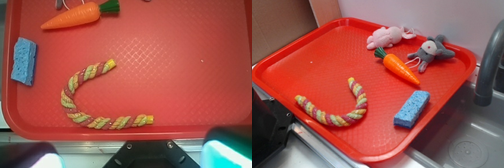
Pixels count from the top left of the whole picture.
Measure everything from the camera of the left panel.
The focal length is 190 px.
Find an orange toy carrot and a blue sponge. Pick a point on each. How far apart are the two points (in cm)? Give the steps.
Orange toy carrot: at (73, 15), depth ≈ 28.6 cm
Blue sponge: at (23, 61), depth ≈ 28.1 cm
Offset in the image plane ≈ 10.2 cm
Depth offset = 28.6 − 28.1 = 0.5 cm
Total distance = √(offset in the image plane² + depth offset²) = √(10.2² + 0.5²) = 10.2 cm
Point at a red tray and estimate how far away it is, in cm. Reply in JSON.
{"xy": [190, 33], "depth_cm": 30.3}
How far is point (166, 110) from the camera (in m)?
0.29
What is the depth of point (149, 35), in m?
0.30
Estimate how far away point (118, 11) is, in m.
0.30
